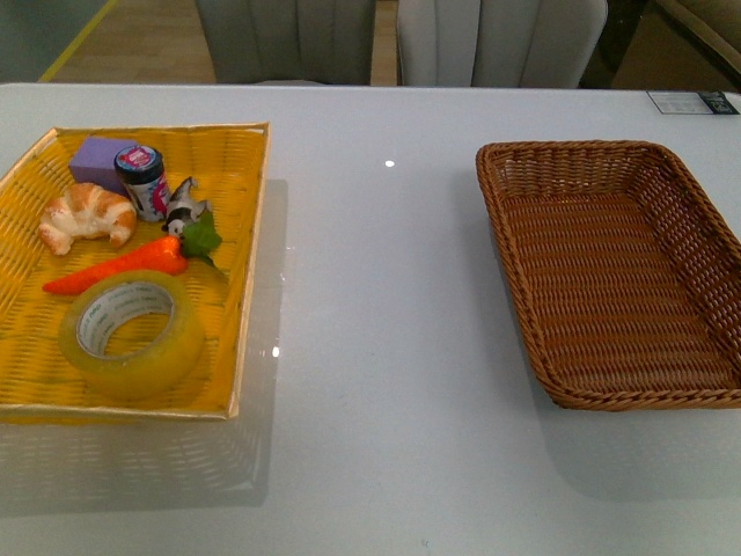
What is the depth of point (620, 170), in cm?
59.5
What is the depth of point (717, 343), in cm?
45.2
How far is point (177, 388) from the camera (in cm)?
41.2
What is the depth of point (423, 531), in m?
0.36
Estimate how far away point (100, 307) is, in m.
0.43
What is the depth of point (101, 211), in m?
0.52
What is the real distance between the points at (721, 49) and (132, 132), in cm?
140.0
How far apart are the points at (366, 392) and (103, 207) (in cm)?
36.6
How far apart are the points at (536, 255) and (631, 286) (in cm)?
10.5
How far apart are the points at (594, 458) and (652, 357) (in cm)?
11.7
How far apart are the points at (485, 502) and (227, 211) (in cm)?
43.1
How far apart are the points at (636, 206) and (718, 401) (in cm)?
30.0
